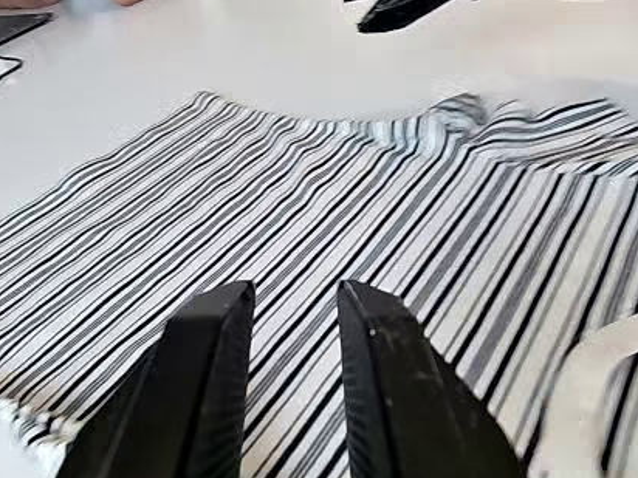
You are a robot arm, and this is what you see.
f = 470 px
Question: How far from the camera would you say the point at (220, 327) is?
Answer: 7.4 centimeters

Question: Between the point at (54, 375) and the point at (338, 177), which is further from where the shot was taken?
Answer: the point at (338, 177)

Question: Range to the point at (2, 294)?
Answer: 28.8 centimeters

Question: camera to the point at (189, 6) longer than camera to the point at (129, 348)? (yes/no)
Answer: yes

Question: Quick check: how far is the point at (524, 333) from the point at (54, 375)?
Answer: 23.0 centimeters

